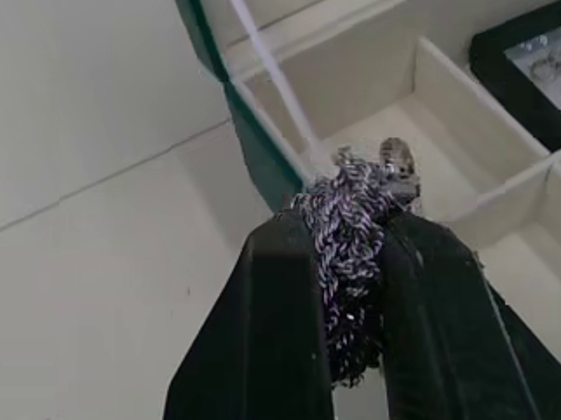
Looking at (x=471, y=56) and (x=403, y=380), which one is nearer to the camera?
(x=403, y=380)

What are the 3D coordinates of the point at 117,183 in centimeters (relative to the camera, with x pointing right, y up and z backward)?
(-7.3, 1.2, -30.8)

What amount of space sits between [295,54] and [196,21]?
4.0 cm

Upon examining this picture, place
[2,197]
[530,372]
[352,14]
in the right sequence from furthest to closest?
[2,197]
[352,14]
[530,372]

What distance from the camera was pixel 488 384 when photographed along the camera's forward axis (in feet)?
0.214

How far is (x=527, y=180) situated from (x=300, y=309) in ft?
0.588

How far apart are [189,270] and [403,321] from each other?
208 mm

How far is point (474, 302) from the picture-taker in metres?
0.074

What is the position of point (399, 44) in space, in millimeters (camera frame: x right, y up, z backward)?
(49, 67, -275)

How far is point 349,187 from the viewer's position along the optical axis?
0.099m

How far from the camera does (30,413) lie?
0.262 meters

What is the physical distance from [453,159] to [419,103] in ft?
0.107

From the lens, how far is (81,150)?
32.2 centimetres

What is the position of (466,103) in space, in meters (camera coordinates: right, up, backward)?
(0.073, 0.042, -0.267)

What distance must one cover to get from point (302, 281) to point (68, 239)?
0.239 metres

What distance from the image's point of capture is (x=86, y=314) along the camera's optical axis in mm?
277

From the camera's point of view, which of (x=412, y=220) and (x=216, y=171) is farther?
(x=216, y=171)

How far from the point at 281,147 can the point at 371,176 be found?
13.0cm

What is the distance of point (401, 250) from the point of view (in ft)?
0.271

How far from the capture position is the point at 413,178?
0.101 m

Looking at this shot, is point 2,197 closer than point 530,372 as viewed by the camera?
No

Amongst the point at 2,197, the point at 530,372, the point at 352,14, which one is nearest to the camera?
the point at 530,372

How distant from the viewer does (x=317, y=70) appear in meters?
0.264
